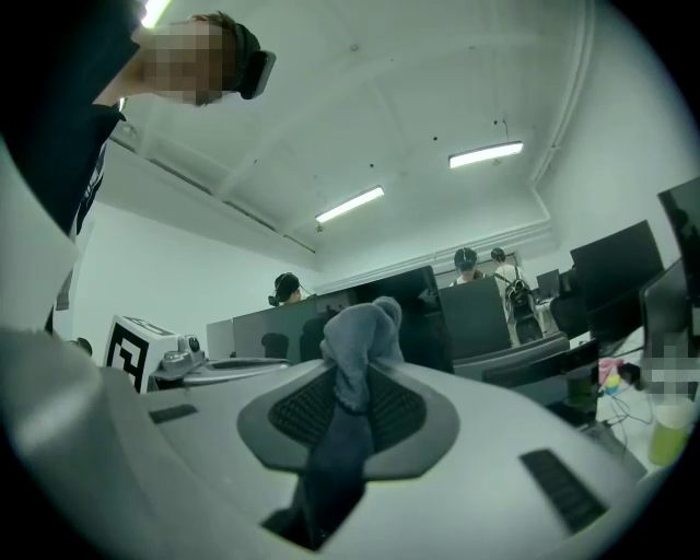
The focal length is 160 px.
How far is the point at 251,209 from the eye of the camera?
2.881 m

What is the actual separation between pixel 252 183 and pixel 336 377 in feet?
10.700

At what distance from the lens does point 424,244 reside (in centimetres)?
308.7

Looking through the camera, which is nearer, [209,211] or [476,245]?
[209,211]

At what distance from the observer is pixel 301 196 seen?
2.841 m

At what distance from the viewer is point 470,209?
2.695m

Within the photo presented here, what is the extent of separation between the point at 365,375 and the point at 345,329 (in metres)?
0.032

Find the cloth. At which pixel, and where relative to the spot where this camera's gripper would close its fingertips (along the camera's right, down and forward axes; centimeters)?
[358,334], offset (1.2, -1.7, -0.7)

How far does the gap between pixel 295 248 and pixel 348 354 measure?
401.0 centimetres

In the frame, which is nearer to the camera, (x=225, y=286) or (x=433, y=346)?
(x=433, y=346)

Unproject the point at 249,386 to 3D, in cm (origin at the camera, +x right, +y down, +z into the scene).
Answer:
(-4.4, 4.8, 5.8)

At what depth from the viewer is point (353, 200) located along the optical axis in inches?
91.91

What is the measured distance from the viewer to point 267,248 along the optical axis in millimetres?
3113

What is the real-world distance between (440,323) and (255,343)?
0.464m

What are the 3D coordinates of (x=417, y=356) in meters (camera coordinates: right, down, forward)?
(0.096, 0.112, 0.210)

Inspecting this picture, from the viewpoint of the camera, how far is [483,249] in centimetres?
262.8

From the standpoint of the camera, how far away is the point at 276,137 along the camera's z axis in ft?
5.329

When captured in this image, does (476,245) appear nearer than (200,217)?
No
